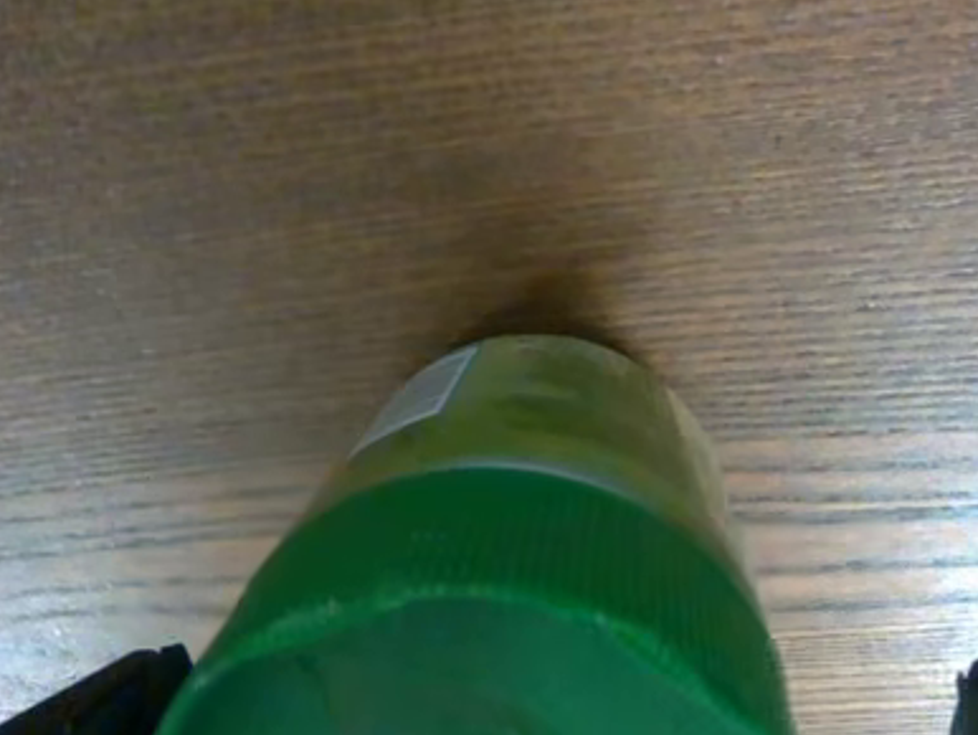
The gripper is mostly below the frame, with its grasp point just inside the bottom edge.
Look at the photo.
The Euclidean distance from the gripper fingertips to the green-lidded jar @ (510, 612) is 30 millimeters.
